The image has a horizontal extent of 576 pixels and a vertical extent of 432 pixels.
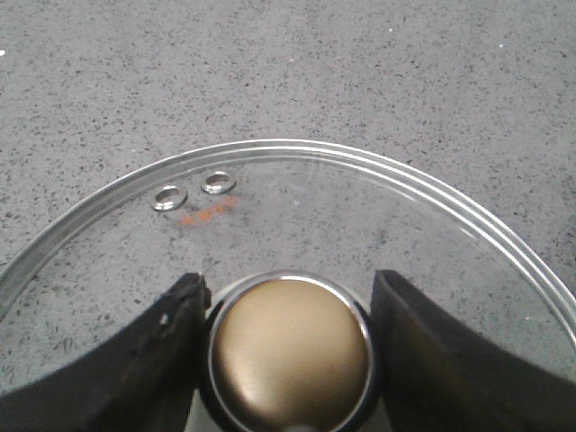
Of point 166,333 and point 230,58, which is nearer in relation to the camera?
point 166,333

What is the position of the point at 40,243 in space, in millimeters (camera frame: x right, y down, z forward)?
(-111, 20, 201)

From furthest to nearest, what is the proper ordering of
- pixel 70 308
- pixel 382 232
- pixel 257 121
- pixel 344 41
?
pixel 344 41 → pixel 257 121 → pixel 382 232 → pixel 70 308

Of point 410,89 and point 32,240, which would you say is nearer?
point 32,240

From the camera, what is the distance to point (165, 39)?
296 mm

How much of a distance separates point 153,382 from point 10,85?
0.258 metres

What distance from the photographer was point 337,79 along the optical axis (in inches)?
10.96

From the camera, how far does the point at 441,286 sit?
0.196m

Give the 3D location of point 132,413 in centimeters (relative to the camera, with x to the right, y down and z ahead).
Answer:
(-2.1, 2.9, 6.1)

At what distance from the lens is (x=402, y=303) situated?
3.66 inches

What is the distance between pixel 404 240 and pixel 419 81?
121mm

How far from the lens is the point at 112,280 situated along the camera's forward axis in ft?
0.628

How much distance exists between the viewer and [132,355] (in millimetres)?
73

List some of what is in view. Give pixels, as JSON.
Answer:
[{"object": "glass lid", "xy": [360, 207]}]

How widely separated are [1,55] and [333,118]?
21.1 centimetres

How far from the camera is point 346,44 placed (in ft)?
0.986

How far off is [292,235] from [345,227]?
26 millimetres

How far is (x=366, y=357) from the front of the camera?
103 mm
